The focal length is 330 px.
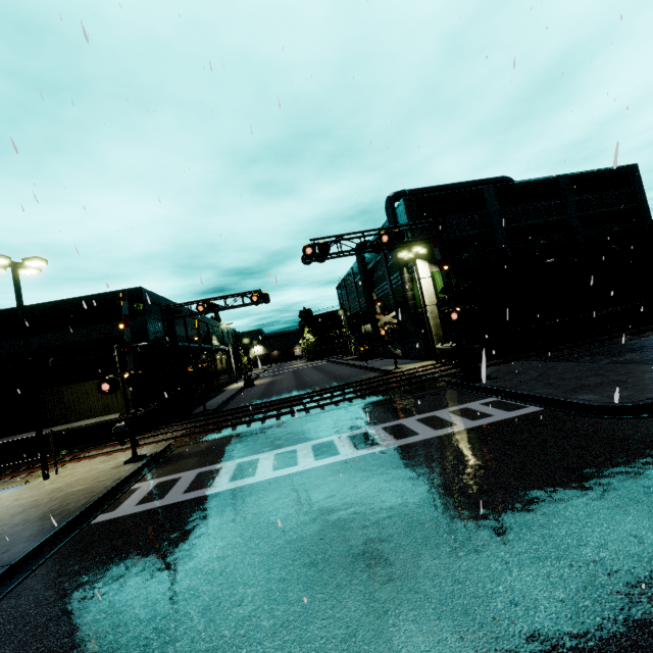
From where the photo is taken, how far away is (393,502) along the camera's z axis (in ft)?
23.1

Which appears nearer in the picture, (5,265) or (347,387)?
(5,265)

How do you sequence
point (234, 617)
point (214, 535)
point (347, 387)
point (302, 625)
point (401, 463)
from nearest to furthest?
1. point (302, 625)
2. point (234, 617)
3. point (214, 535)
4. point (401, 463)
5. point (347, 387)

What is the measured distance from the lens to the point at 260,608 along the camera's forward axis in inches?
190

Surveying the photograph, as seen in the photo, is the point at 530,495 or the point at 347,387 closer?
the point at 530,495

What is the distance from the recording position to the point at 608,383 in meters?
11.7

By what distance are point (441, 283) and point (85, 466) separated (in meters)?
27.9

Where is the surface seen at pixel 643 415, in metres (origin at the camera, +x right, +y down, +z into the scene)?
(8.48, 2.39, 8.74)

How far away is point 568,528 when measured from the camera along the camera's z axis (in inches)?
204

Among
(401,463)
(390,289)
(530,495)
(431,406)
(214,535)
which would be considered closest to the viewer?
(530,495)

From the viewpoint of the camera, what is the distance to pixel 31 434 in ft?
66.5

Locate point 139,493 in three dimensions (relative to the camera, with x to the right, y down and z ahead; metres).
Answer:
(-6.28, 5.60, 10.95)

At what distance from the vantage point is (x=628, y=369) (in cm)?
1296

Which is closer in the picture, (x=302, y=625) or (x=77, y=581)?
(x=302, y=625)

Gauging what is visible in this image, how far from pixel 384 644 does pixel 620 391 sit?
11.2 m

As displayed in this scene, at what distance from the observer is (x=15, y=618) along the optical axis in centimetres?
573

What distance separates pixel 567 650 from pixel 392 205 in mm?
30709

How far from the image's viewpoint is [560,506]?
577cm

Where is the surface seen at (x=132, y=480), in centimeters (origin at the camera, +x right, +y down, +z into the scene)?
(-738, 583, 1239)

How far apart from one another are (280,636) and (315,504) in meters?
3.41

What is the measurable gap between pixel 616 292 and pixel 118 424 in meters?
35.2

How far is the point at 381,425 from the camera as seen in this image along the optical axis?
1310cm

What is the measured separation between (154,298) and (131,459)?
17875 millimetres
